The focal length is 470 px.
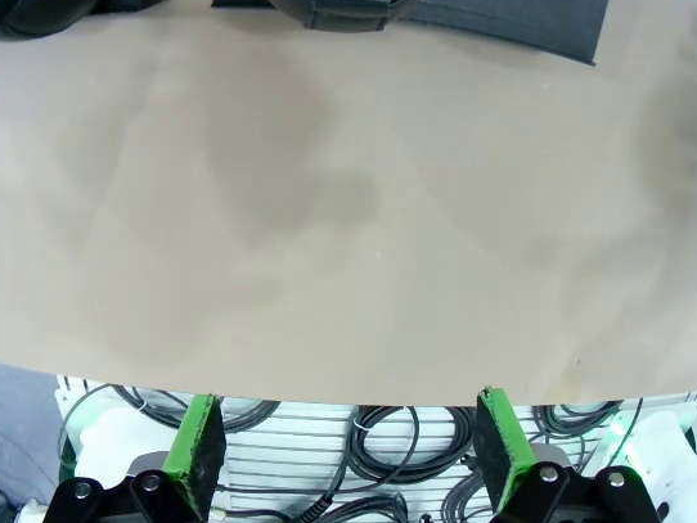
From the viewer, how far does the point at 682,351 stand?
0.405 meters

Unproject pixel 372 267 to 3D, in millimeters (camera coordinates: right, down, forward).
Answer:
(17, 5, 335)

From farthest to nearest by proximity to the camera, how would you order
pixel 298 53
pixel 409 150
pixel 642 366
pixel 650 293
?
pixel 642 366
pixel 650 293
pixel 409 150
pixel 298 53

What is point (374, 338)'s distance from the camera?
0.361 meters

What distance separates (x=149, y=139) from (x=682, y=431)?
2.876 feet

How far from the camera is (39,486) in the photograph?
1.674m

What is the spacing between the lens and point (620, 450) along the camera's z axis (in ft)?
2.055

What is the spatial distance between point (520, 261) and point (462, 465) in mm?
432

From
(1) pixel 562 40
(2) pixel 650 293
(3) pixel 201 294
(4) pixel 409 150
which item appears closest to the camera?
(1) pixel 562 40

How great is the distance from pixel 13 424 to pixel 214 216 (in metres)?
1.915

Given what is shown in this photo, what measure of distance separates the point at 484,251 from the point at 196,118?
22.4cm

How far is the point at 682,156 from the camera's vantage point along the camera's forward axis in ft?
1.034

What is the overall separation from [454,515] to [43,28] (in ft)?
2.680

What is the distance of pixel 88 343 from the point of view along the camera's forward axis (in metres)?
0.345

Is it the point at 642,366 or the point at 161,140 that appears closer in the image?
the point at 161,140

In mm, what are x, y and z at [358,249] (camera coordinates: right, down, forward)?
(7, -8, 329)

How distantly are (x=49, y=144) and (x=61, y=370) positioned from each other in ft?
0.670

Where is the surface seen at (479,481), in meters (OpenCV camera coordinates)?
(0.207, 0.342, 0.653)

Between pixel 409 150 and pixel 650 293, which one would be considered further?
pixel 650 293

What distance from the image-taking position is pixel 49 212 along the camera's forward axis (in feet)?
0.975

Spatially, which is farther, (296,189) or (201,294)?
(201,294)

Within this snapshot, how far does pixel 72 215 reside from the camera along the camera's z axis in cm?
30.0

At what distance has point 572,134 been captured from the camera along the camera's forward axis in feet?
0.997
